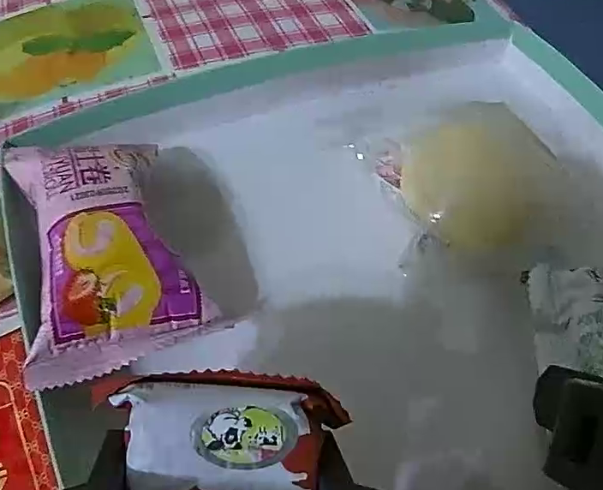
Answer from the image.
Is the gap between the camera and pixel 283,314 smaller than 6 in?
no
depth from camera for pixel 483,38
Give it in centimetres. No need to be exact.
Close to 28 cm.
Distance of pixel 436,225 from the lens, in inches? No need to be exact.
About 7 in.
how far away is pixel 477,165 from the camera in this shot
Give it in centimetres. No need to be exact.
18 cm from the camera.
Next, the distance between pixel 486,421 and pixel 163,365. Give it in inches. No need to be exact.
Somewhere around 4 in.
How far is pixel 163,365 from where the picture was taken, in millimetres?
I'd estimate 168 mm.
